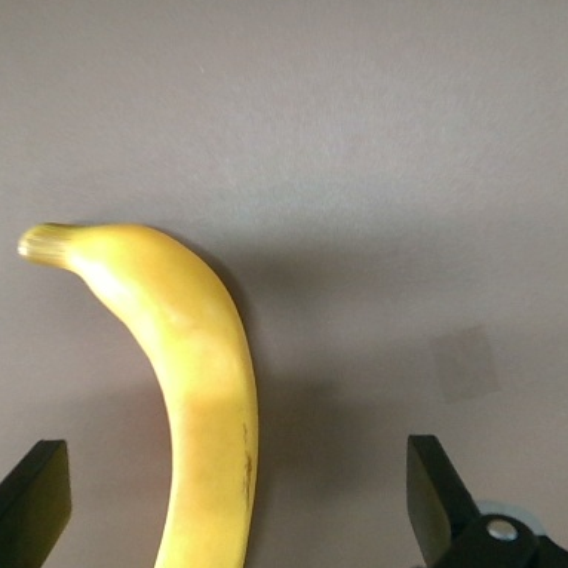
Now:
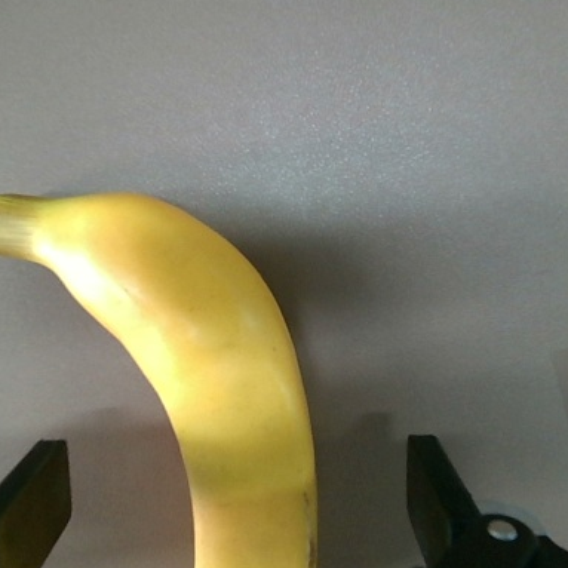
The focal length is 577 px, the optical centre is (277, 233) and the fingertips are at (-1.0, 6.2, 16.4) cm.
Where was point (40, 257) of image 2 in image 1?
[72, 267]
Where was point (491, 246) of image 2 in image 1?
[388, 263]
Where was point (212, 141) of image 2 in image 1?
[192, 186]
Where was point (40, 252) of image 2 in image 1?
[72, 264]
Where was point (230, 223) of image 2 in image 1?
[204, 244]
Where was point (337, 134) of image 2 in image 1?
[279, 182]
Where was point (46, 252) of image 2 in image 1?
[76, 264]
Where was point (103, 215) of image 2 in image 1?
[116, 240]
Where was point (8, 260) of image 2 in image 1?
[49, 268]
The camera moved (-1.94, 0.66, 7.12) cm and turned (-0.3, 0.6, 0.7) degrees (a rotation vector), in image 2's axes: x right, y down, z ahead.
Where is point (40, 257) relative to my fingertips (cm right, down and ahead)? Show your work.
Same point in image 1: (72, 267)
Lens distortion: small
With the camera's turn undone = (72, 267) rotated by (0.3, -0.6, -0.7) degrees = (66, 267)
Shift in x = 66 − 40 = 26 px
Pixels from centre = 66 − 277 = -211 px
Depth = (focal length × move right − pixels from centre × move ahead) / shift = (577 × (-1.94) − (-211) × 7.12) / 26 = (-1119.38 − (-1502.32)) / 26 = 382.94 / 26 = 14.7 cm
Right of the camera = (x − centre x) × depth / focal length = (40 − 277) × 14.7 / 577 = -6.0 cm
Down from the camera = (y − centre y) × depth / focal length = (257 − 233) × 14.7 / 577 = 0.6 cm
Offset = (right, down, depth) − fingertips = (-6.0, 0.6, 14.7) − (-1.0, 6.2, 16.4) = (-5.0, -5.6, -1.7) cm
Would closing now pinch that exact spot? no
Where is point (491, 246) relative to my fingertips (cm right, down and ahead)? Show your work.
Same point in image 1: (388, 263)
Lens distortion: small
With the camera's turn undone = (388, 263) rotated by (0.3, -0.6, -0.7) degrees = (382, 259)
Shift in x = 382 − 491 = -109 px
Pixels from centre = 382 − 277 = 105 px
Depth = (focal length × move right − pixels from centre × move ahead) / shift = (577 × (-1.94) − 105 × 7.12) / (-109) = (-1119.38 − 747.6) / (-109) = -1866.98 / (-109) = 17.1 cm
Right of the camera = (x − centre x) × depth / focal length = (491 − 277) × 17.1 / 577 = 6.3 cm
Down from the camera = (y − centre y) × depth / focal length = (246 − 233) × 17.1 / 577 = 0.4 cm
Offset = (right, down, depth) − fingertips = (6.3, 0.4, 17.1) − (-1.0, 6.2, 16.4) = (7.3, -5.8, 0.7) cm
Would closing now pinch that exact spot? no
